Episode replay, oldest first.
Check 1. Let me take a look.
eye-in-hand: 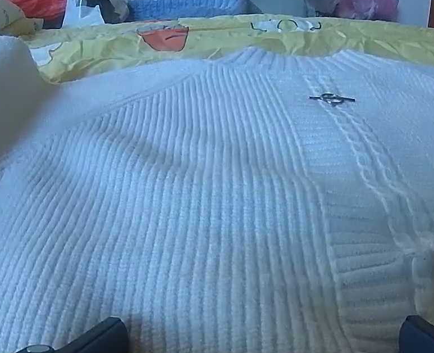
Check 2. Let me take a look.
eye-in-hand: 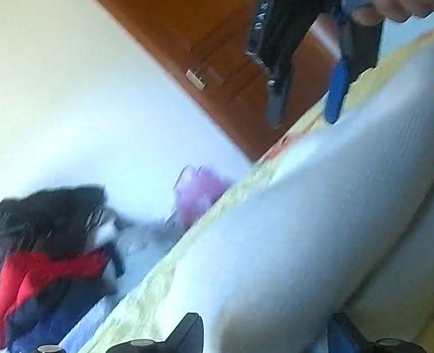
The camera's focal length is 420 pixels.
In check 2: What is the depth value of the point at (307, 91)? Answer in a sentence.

The scene depth at the point at (307, 91) is 259.5 cm.

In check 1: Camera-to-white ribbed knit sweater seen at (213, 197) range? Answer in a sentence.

The range from the camera to the white ribbed knit sweater seen at (213, 197) is 20.5 cm.

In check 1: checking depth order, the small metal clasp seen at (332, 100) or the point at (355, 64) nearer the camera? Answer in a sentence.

Of the small metal clasp seen at (332, 100) and the point at (355, 64), the camera is closer to the small metal clasp seen at (332, 100).

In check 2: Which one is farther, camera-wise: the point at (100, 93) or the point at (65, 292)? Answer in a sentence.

Between the point at (65, 292) and the point at (100, 93), the one that lies farther from the camera is the point at (100, 93).

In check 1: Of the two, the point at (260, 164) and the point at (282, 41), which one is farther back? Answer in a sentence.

Between the point at (260, 164) and the point at (282, 41), the object deeper in the scene is the point at (282, 41).

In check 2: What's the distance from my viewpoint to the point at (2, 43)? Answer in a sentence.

The range from the camera to the point at (2, 43) is 231.6 cm.

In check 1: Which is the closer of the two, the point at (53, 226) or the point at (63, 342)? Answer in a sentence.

Between the point at (53, 226) and the point at (63, 342), the one closer to the camera is the point at (63, 342).

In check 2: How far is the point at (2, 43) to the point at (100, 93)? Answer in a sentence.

The distance from the point at (2, 43) to the point at (100, 93) is 76.1 cm.

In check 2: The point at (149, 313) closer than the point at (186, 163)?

Yes.

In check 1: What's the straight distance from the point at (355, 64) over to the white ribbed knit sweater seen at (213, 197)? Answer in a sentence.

Between the point at (355, 64) and the white ribbed knit sweater seen at (213, 197), the distance is 25.7 cm.

